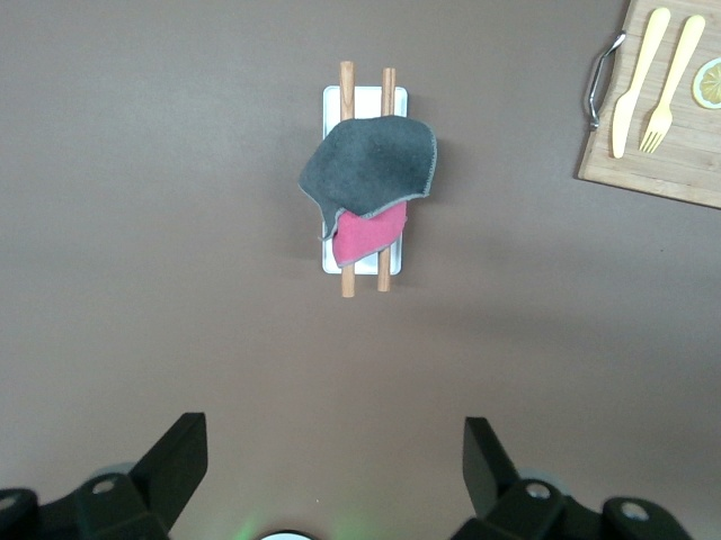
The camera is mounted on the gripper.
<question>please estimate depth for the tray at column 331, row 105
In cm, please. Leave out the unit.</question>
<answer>54.3</answer>
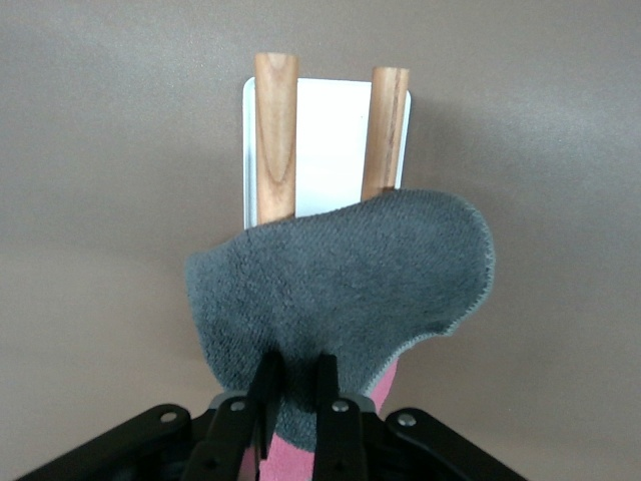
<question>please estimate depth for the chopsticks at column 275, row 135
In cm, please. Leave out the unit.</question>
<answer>13.2</answer>
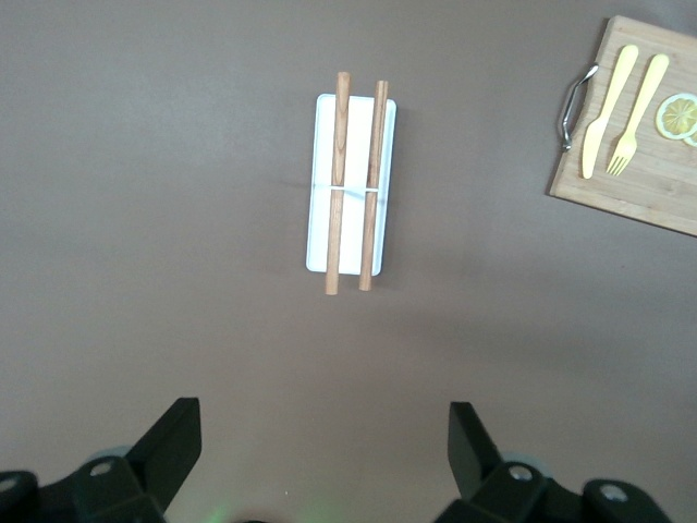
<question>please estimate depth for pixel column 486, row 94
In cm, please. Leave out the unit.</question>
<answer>56.8</answer>
